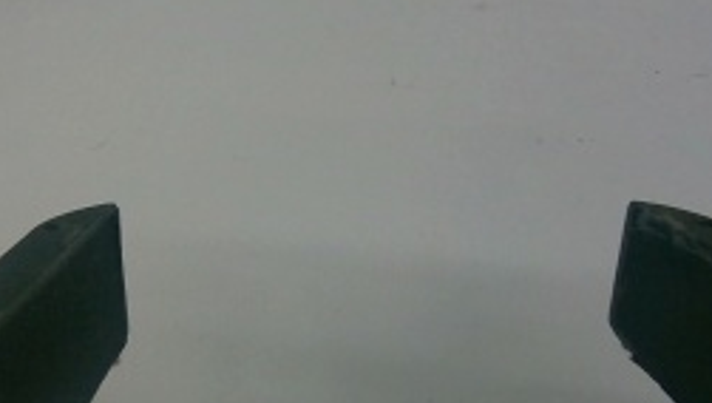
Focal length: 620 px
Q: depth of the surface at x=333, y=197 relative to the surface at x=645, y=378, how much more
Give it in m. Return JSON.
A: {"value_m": 0.036}
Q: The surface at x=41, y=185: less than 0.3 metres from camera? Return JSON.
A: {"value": true}
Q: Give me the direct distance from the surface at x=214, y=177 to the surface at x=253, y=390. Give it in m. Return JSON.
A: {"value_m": 0.072}
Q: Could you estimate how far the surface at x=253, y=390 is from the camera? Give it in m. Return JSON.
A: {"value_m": 0.153}
